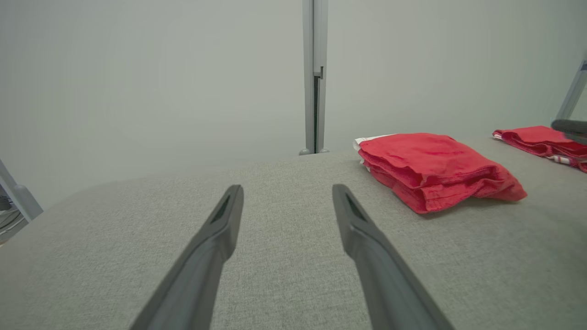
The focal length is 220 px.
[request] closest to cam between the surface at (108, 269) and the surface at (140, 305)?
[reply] The surface at (140, 305)
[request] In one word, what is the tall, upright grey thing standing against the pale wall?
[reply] Post
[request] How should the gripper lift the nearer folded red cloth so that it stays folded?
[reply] Grip all of its layers together at the edge and lift slowly.
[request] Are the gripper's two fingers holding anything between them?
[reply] No, they're empty.
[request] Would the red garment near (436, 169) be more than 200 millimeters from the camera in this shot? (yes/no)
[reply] Yes
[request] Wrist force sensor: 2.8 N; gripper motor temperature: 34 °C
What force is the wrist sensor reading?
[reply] 2.8 N
